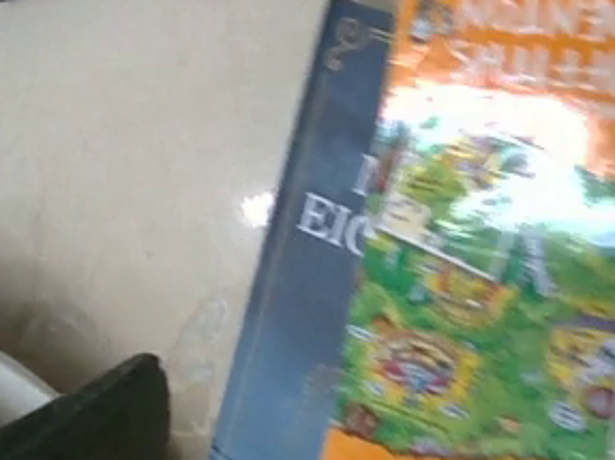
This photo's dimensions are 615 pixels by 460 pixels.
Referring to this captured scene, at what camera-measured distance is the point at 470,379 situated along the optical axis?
23.1 centimetres

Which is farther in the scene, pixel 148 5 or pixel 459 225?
pixel 148 5

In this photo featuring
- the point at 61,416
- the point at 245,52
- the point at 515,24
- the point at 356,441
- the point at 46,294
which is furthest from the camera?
the point at 46,294

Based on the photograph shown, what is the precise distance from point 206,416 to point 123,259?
0.235 feet

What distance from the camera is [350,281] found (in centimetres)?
27.7

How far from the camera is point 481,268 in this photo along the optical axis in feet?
0.743

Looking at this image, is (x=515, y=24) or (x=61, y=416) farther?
(x=515, y=24)

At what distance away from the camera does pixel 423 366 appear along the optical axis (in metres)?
0.239

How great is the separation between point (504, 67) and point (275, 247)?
0.109 m

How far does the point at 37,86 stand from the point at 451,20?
0.205 metres

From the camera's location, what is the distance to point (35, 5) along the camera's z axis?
359 millimetres

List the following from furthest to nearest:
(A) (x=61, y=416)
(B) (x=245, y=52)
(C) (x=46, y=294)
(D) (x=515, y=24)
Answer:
(C) (x=46, y=294) > (B) (x=245, y=52) > (D) (x=515, y=24) > (A) (x=61, y=416)

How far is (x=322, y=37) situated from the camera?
0.273 meters

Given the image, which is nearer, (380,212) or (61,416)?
(61,416)

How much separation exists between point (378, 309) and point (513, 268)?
0.044 metres

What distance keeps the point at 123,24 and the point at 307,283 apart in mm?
129

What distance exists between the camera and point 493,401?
22.7 cm

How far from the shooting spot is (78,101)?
0.353 meters

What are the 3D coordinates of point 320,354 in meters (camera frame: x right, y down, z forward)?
(0.005, 0.042, 0.286)

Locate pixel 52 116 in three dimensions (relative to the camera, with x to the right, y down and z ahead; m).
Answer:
(-0.104, -0.046, 0.361)

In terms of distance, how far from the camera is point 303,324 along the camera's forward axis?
28.9 centimetres

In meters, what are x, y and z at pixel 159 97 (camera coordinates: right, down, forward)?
(-0.055, -0.050, 0.331)
